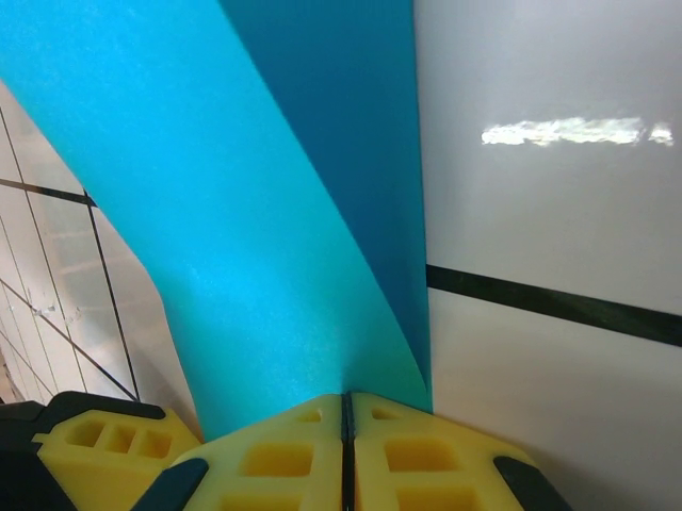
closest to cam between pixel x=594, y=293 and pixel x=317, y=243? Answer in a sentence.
The closer one is pixel x=594, y=293.
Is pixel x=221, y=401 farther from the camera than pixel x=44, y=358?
no
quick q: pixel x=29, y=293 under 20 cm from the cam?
no
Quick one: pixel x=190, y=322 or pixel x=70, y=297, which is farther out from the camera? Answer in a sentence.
That's pixel x=70, y=297.
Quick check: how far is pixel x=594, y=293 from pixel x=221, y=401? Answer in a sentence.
The distance is about 11.5 cm.
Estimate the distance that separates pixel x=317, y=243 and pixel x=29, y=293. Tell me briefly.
33.8 cm or so.
